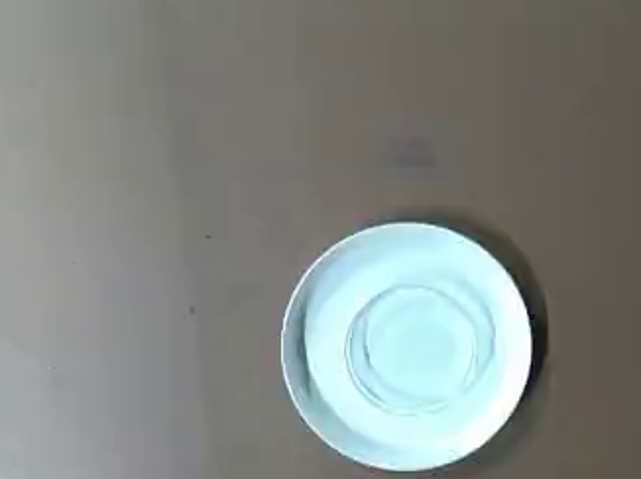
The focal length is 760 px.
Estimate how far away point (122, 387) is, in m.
0.580
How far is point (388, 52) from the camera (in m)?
0.551
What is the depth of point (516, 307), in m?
0.562
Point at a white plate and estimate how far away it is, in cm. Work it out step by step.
Pixel: (406, 332)
Endpoints: (406, 222), (406, 470)
Size in the image = 470 - 222 = 248 px
Physical size ~ 18.5 cm
Distance = focal length * physical size / size in the image = 760 * 18.5 / 248 = 56.7 cm
